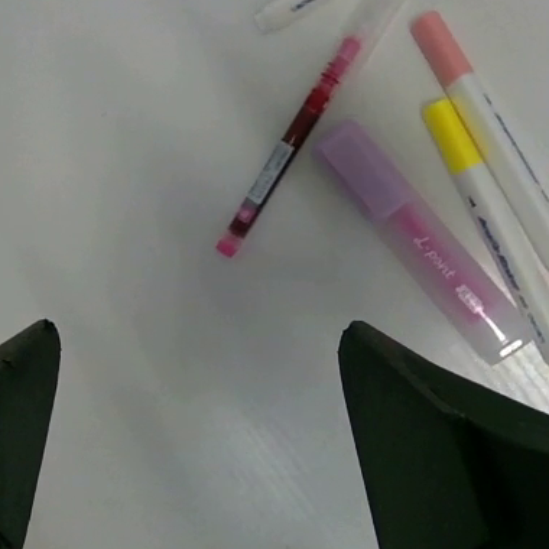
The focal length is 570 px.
If this camera image were flipped horizontally once, which side of the red pen @ <380, 2> would the white pen @ <493, 215> be on: right or left? Answer in JSON. Answer: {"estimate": "left"}
Would the left-right distance between the red pen @ <380, 2> and the white pen @ <493, 215> start shrinking if the red pen @ <380, 2> rolled toward the left of the picture? Answer in JSON. Answer: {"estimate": "no"}
